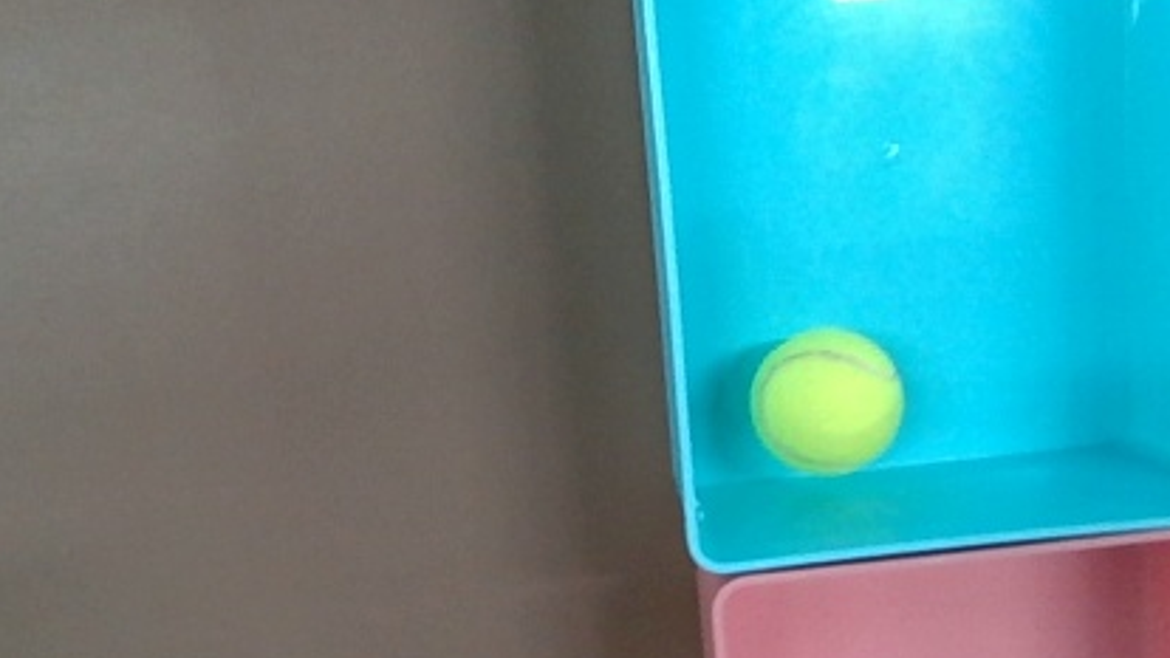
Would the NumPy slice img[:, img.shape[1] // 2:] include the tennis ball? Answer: Yes.
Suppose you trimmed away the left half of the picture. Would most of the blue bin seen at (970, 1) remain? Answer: Yes.
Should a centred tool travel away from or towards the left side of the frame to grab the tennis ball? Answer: Away from.
